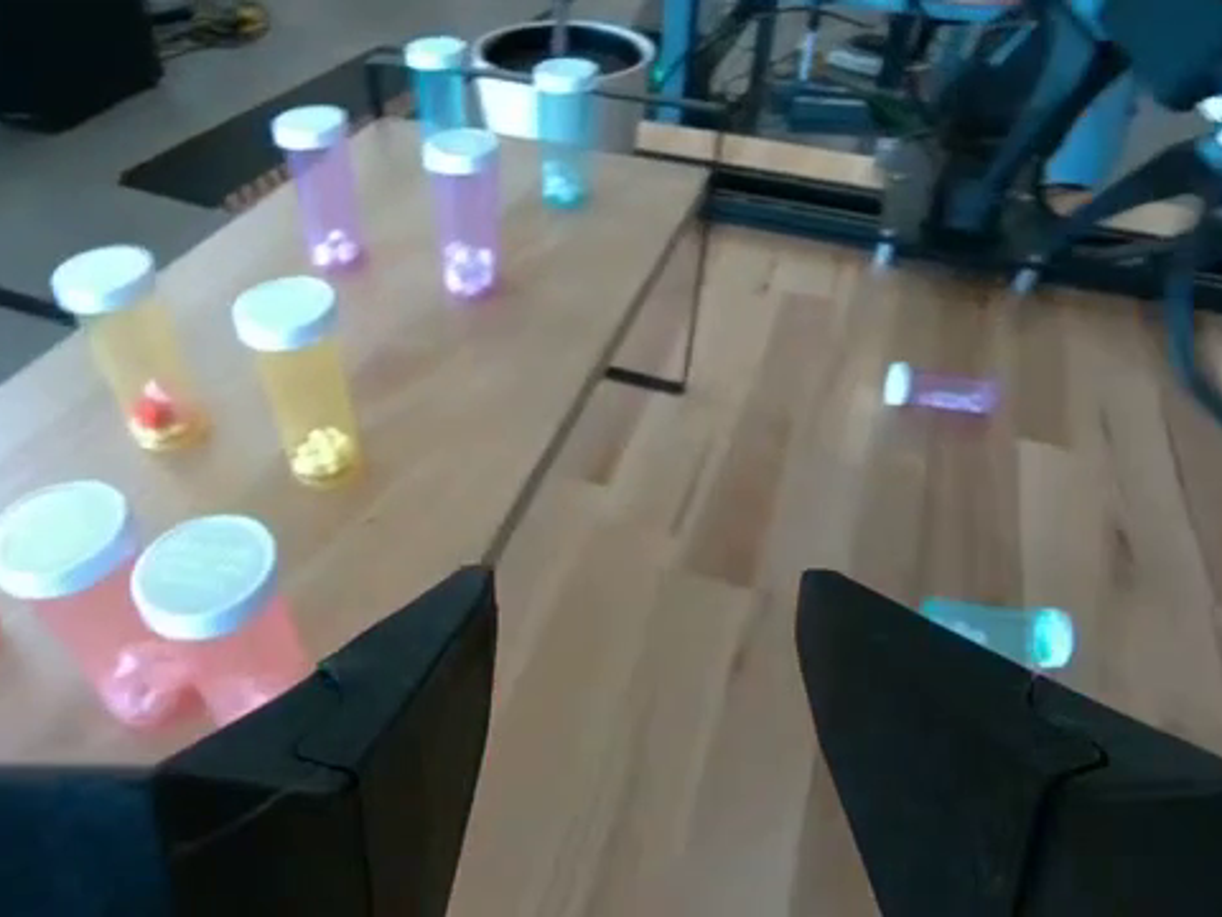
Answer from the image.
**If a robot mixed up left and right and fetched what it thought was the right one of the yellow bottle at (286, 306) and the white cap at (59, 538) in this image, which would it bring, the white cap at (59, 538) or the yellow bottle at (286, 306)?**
The white cap.

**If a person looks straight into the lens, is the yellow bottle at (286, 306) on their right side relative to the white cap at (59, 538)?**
No.

